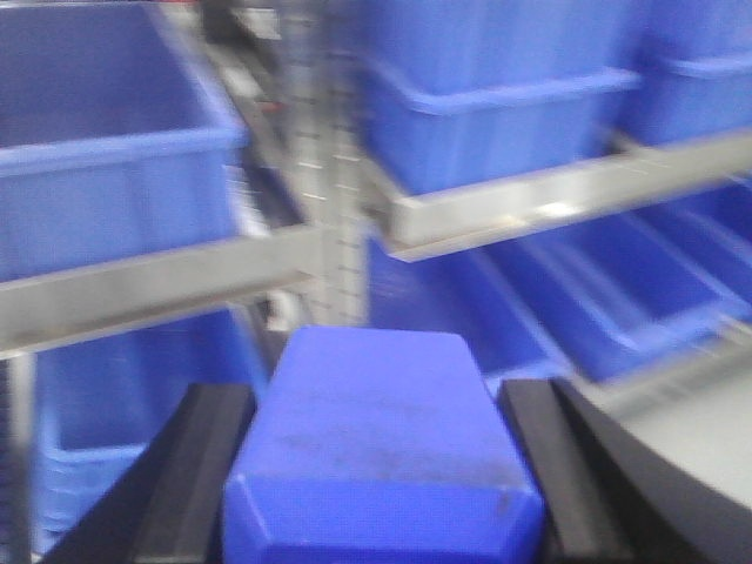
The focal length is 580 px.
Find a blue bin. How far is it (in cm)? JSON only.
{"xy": [380, 457], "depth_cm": 8.8}
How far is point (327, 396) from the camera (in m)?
0.103
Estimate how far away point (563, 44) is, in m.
0.844
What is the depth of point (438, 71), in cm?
78.6
